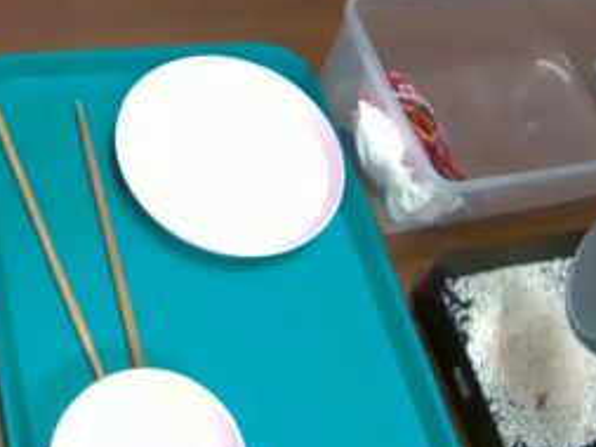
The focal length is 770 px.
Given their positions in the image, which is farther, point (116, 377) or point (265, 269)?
point (265, 269)

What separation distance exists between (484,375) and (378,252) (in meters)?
0.121

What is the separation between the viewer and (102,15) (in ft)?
2.100

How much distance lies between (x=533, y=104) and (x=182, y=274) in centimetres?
40.2

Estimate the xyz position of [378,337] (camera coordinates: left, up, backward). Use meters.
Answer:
(-0.057, -0.086, -0.591)

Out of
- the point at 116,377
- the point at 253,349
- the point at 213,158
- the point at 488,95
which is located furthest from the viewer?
the point at 488,95

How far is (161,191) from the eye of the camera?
568mm

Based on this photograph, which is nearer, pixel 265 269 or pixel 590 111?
pixel 265 269

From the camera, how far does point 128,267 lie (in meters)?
0.540

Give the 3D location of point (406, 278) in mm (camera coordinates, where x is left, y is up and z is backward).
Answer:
(-82, -44, -630)

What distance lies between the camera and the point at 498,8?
2.327 feet

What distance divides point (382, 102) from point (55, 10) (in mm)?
283

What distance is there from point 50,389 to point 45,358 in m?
0.021

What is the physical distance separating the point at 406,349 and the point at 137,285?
20.4 centimetres

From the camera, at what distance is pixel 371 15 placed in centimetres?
63.7

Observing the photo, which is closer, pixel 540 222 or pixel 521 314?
pixel 521 314

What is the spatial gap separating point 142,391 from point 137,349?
0.051 metres

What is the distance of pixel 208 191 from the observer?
1.934 ft

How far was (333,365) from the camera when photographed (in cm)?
56.6

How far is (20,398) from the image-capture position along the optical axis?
1.533 feet

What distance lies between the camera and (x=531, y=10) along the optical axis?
73.1 cm

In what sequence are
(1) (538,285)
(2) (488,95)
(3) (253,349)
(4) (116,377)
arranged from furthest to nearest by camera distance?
(2) (488,95) → (1) (538,285) → (3) (253,349) → (4) (116,377)

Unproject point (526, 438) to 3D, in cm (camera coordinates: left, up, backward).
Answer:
(-16.5, -15.9, -59.7)
